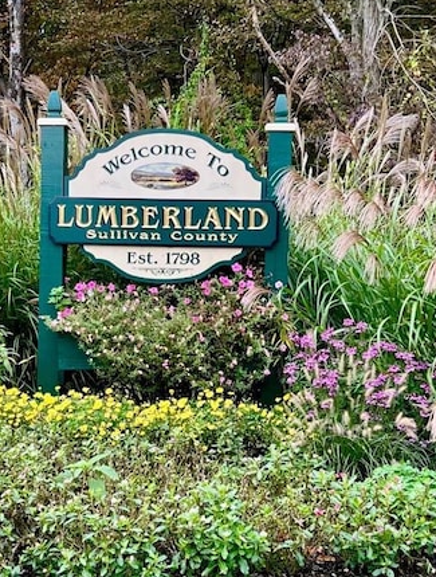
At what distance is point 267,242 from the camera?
4207 mm

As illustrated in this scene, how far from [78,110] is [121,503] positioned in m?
3.46

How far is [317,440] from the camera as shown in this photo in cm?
339

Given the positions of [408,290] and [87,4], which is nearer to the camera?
[408,290]

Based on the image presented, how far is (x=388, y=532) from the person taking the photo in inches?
109

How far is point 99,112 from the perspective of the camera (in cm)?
505

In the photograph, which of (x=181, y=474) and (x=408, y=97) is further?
(x=408, y=97)

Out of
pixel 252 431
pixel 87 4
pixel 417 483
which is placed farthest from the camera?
pixel 87 4

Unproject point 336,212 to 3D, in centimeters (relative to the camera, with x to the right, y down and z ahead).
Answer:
(63, -41, 424)

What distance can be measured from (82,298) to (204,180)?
92 centimetres

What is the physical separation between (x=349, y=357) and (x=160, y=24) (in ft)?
29.0

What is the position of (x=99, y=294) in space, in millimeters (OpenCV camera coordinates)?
(-620, 31, 4080)

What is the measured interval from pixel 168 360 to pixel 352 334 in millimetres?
899

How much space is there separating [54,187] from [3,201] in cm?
49

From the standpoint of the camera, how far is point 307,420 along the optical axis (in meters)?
3.48

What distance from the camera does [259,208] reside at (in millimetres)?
4203

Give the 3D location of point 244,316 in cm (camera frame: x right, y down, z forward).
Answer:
(13, 14, 399)

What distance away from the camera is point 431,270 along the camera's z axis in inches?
122

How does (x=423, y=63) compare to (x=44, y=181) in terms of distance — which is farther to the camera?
(x=423, y=63)

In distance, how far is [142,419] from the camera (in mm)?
3380

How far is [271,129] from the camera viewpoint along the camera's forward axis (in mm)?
4251

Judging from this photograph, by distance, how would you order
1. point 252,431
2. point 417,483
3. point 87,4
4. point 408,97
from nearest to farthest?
1. point 417,483
2. point 252,431
3. point 408,97
4. point 87,4

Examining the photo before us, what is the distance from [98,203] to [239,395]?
4.12ft
